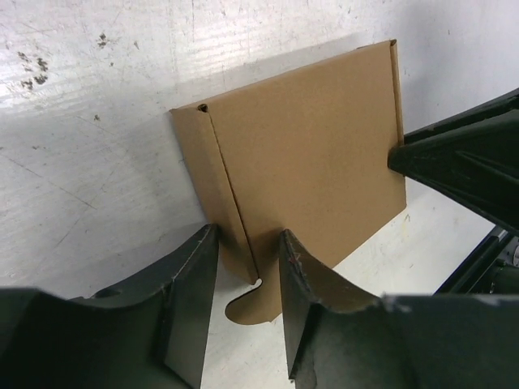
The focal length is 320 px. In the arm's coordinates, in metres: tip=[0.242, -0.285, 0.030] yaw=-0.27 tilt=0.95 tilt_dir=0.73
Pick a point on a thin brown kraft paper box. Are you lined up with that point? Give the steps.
Thin brown kraft paper box: pixel (285, 151)
Spot straight below the gripper: (247, 234)
Offset right in the image ≈ 0.012 m
Offset up in the image ≈ 0.039 m
Image right, in the arm's axes = (cos(yaw), sin(yaw)) = (cos(-0.27), sin(-0.27)) = (0.964, -0.267)
Image up, in the arm's axes = (-sin(yaw), cos(yaw)) = (0.267, 0.964)
Move = offset right × image right + offset up × image up = 0.012 × (0.964, -0.267) + 0.039 × (0.267, 0.964) = (0.022, 0.034) m
Goal = tip + move = (0.242, -0.285) + (0.022, 0.034) = (0.264, -0.251) m
Distance to move = √(0.022² + 0.034²) = 0.040 m
Lined up (within 0.02 m)? 0.040 ≥ 0.02, so no
